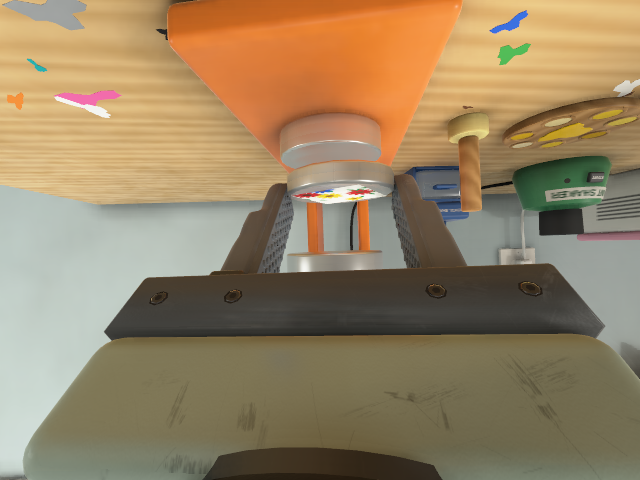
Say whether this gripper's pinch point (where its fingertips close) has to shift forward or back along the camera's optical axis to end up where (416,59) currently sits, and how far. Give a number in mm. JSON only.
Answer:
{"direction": "back", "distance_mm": 25}

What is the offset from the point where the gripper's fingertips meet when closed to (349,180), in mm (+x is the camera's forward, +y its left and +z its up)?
(-34, -1, 1)

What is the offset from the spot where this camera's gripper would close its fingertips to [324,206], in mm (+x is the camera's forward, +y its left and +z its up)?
(496, 1, 51)

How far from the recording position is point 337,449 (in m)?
0.041

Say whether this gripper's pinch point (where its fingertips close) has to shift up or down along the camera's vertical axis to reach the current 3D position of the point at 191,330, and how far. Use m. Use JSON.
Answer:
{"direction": "down", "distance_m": 0.046}

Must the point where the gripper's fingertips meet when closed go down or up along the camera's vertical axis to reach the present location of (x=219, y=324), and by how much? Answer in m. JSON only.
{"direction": "down", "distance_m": 0.045}

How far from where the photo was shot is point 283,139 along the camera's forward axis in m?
0.205

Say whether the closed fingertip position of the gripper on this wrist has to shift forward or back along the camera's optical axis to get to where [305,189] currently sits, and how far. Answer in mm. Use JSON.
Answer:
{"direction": "back", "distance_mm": 26}

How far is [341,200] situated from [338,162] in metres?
0.044

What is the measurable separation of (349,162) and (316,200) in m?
0.043

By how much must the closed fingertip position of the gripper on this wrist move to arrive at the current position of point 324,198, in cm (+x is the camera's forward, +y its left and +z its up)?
(-0.1, 0.9, -0.2)

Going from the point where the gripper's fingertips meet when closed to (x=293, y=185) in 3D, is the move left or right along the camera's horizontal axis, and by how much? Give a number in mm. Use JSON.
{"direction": "left", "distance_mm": 24}

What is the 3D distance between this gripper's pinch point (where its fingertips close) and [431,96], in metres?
0.117

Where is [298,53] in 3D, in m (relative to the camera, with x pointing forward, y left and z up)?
(0.129, 0.009, 0.082)

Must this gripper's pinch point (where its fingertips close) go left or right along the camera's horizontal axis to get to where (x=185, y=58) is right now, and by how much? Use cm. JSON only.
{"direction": "left", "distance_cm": 7.1}

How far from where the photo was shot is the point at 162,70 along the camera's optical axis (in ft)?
0.557

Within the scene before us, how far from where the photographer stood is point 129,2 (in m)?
0.123

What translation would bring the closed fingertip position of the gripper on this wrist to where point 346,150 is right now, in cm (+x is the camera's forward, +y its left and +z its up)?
(4.0, -0.7, 3.7)

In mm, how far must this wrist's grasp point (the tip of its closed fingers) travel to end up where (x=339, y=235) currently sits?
498

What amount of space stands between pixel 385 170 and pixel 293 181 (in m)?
0.043
